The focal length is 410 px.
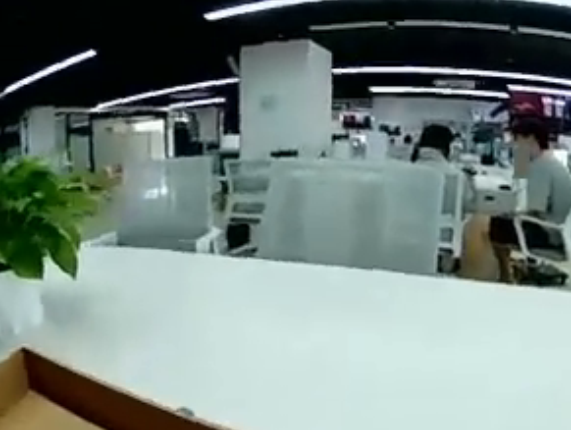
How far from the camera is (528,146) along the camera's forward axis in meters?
2.189

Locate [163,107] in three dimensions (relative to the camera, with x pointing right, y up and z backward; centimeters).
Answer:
(-147.4, 134.4, -478.4)

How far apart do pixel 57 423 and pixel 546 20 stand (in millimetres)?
4903

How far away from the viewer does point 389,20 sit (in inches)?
170.61

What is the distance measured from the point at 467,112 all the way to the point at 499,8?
4.295 ft

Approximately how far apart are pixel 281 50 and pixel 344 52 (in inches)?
32.75

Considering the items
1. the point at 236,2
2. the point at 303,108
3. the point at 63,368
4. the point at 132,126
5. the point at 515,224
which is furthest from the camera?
the point at 303,108

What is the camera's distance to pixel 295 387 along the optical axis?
47.8 centimetres

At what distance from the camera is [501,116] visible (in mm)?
4141

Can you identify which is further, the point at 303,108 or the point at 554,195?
the point at 303,108

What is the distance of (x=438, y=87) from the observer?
4472 mm

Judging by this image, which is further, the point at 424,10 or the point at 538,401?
the point at 424,10

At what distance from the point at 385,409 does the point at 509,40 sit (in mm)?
5301

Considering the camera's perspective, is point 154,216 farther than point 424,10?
No

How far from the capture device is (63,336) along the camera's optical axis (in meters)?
0.624

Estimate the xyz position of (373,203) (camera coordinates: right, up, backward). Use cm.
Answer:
(21.1, 3.1, -97.8)

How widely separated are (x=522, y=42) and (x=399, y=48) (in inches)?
62.54

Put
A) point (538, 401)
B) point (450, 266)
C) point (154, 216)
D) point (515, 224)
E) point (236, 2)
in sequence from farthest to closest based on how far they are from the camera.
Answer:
1. point (236, 2)
2. point (450, 266)
3. point (515, 224)
4. point (154, 216)
5. point (538, 401)

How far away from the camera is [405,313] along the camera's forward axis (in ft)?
2.237

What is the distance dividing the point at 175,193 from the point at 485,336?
5.005 feet

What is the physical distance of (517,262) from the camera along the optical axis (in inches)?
89.34

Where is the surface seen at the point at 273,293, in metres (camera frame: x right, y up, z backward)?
(-0.023, -0.154, -0.803)

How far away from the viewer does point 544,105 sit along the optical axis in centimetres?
259.8
